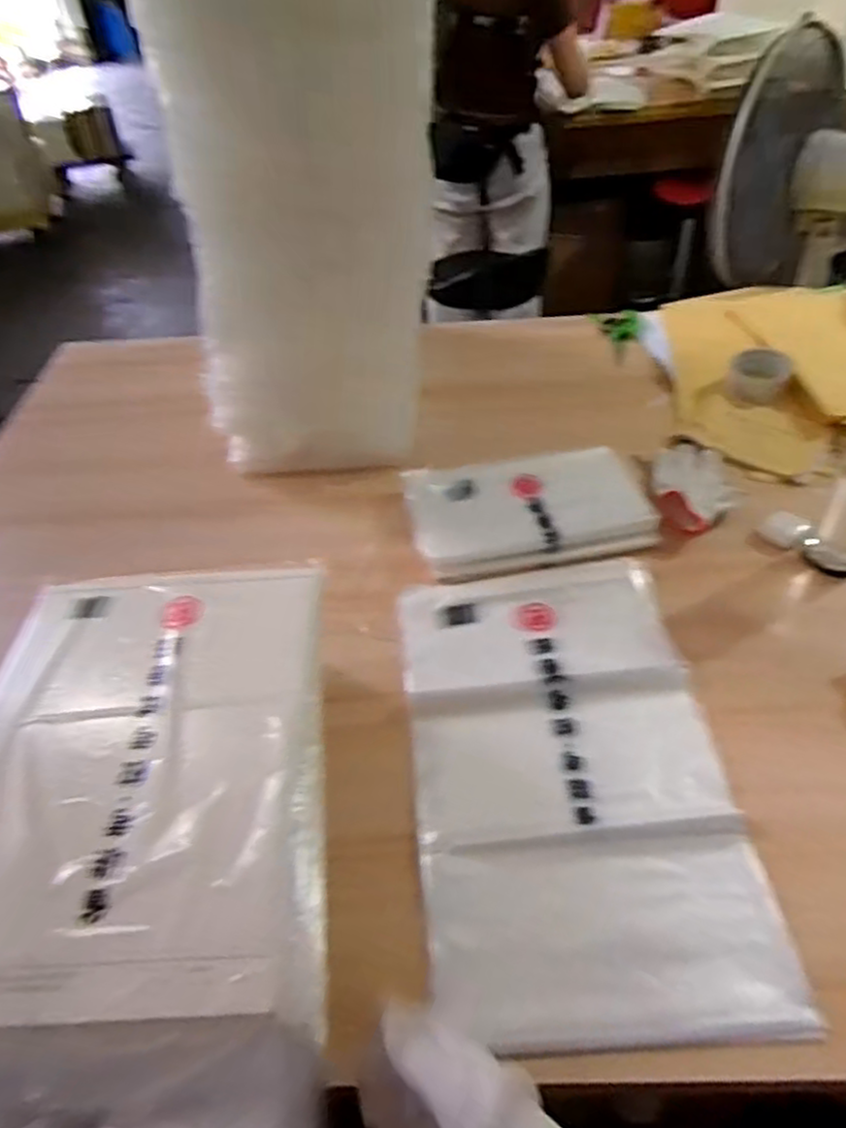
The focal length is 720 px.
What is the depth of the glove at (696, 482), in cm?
97.4
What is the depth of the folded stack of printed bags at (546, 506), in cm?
96.7
